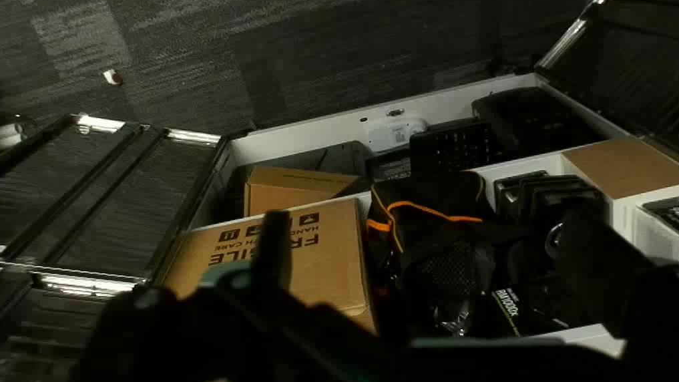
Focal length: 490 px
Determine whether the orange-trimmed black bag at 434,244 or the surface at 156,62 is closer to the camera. orange-trimmed black bag at 434,244
